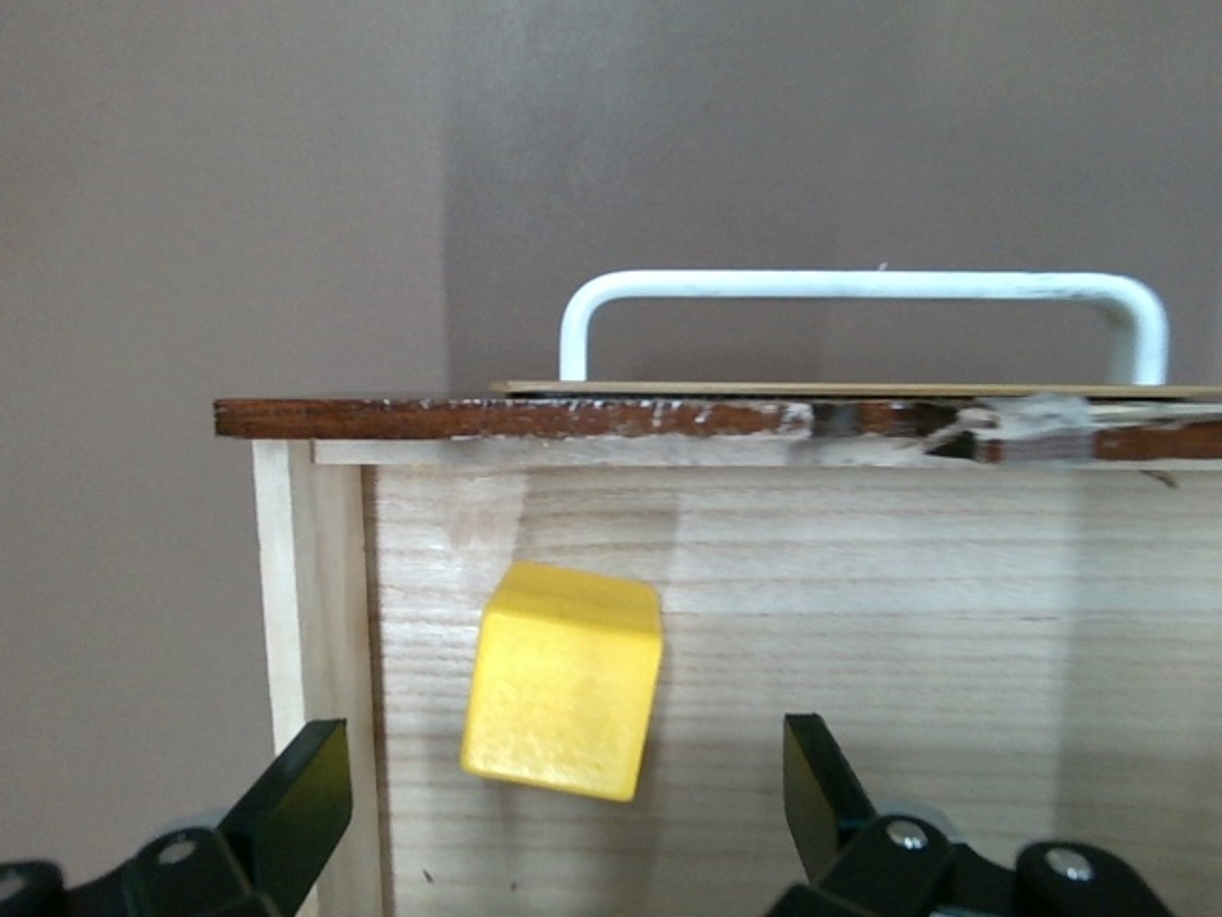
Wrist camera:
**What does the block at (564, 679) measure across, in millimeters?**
50

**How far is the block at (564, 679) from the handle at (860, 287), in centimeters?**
13.2

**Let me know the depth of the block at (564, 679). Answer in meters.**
0.200

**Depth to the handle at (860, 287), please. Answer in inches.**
7.7

